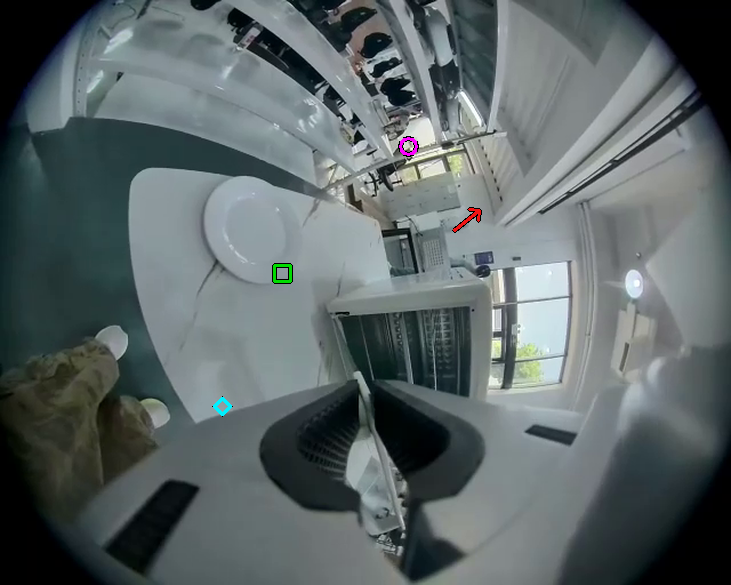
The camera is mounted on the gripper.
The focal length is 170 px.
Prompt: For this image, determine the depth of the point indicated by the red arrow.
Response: 3.59 m

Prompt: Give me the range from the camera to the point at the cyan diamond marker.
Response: 0.14 m

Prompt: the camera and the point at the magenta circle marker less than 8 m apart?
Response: yep

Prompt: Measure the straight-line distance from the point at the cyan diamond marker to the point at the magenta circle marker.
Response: 6.04 m

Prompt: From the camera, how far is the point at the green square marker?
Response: 0.23 m

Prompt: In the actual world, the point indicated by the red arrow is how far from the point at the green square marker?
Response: 4.96 m

